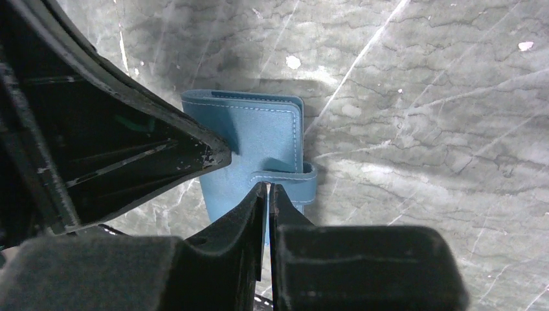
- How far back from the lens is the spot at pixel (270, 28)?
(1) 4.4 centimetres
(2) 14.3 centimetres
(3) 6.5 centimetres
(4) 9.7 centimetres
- 2
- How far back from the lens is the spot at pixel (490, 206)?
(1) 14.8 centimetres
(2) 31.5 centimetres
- 1
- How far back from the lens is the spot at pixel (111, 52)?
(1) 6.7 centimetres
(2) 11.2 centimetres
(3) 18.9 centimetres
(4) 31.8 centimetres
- 3
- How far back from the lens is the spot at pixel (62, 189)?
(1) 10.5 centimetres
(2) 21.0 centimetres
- 1
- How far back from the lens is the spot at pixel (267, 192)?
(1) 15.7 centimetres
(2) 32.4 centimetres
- 1
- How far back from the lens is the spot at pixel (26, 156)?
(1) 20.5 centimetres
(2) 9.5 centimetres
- 2
